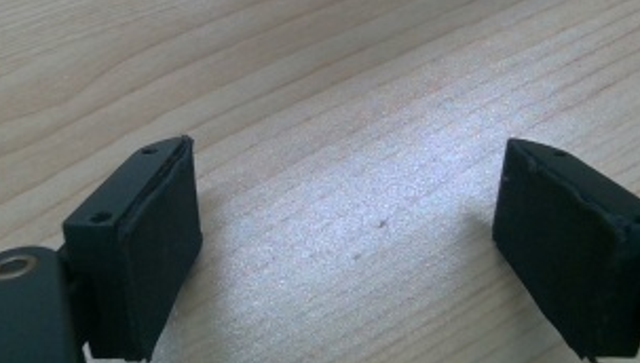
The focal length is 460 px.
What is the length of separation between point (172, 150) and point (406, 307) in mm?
58

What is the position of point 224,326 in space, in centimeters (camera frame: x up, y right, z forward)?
(-3.0, -2.0, 9.7)

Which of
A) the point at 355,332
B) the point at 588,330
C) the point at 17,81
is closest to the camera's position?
the point at 588,330

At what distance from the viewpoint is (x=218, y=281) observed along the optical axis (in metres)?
0.101

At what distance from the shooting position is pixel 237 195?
11.0 centimetres

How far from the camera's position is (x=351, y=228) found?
107 millimetres

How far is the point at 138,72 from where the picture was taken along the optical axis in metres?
0.124

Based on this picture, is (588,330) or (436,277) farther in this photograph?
(436,277)

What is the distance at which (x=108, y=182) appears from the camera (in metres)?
0.075

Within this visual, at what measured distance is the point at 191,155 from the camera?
8.8cm

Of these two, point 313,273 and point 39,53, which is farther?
point 39,53

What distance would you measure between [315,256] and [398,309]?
2.1 cm

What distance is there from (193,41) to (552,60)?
102 millimetres

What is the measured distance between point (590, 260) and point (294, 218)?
2.38 inches

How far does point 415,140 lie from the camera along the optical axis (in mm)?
117

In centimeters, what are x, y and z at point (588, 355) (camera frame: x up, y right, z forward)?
(-2.7, 4.1, 7.1)

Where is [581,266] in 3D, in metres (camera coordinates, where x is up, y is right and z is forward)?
(-0.013, 0.040, 0.070)

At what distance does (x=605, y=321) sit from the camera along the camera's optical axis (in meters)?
0.068

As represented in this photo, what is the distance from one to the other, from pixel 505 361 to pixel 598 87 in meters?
0.080

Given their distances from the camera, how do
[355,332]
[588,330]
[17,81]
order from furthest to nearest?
[17,81] → [355,332] → [588,330]

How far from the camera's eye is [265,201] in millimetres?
109

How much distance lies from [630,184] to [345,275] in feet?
0.245
